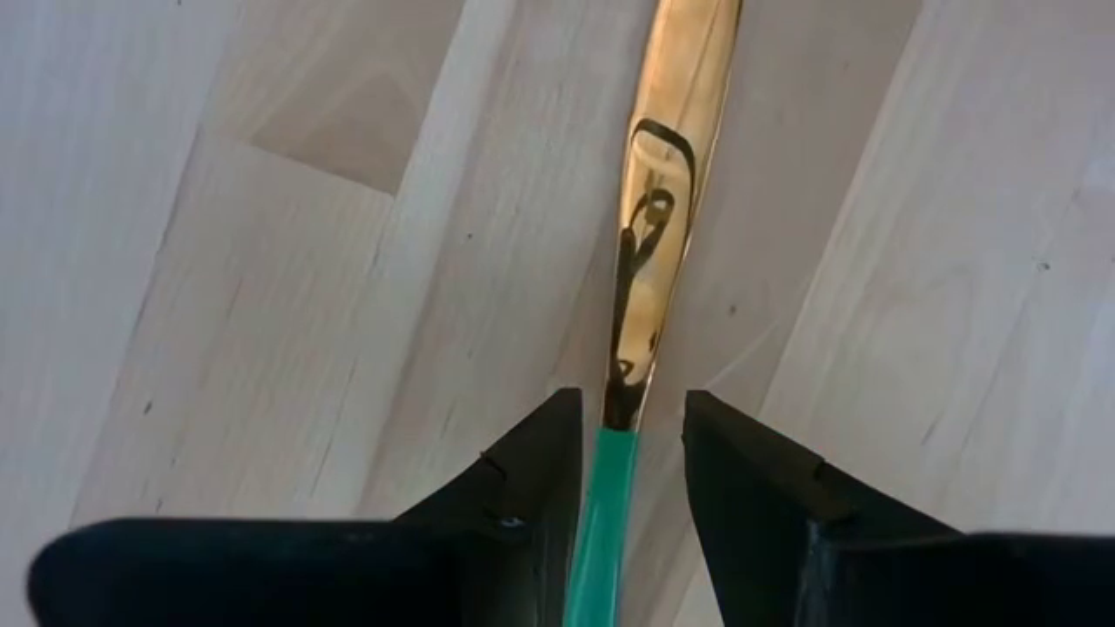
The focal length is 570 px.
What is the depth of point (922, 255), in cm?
12.9
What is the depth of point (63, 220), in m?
0.135
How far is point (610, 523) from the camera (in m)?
0.128
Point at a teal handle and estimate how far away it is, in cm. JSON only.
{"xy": [598, 558], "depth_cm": 12.9}
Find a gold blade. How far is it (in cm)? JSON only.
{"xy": [683, 84], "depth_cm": 12.4}
